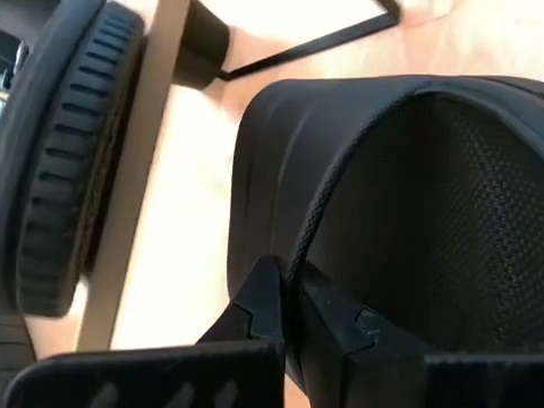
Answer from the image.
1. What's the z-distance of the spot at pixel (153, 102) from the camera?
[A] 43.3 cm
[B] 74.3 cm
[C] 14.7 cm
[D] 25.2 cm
C
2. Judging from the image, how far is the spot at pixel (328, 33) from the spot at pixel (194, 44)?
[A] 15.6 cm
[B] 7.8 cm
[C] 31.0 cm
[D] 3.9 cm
A
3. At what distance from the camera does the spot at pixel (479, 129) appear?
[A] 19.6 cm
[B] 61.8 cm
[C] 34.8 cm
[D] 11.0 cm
D
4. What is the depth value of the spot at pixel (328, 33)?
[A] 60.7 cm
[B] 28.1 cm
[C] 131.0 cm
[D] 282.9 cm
B
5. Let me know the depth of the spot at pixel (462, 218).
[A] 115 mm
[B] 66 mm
A
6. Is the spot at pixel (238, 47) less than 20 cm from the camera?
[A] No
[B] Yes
A
